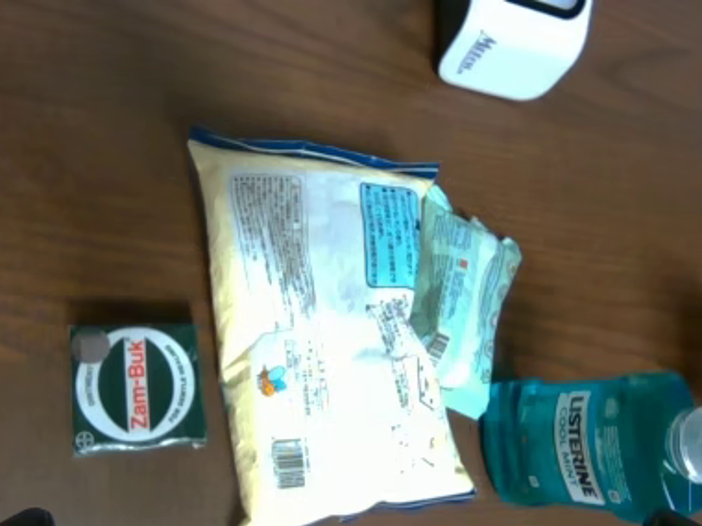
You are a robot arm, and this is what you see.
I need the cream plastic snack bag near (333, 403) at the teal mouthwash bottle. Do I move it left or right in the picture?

right

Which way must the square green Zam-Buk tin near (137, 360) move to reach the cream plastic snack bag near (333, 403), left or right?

right

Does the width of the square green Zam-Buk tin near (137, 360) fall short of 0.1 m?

yes

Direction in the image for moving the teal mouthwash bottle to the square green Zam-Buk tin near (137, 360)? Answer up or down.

up

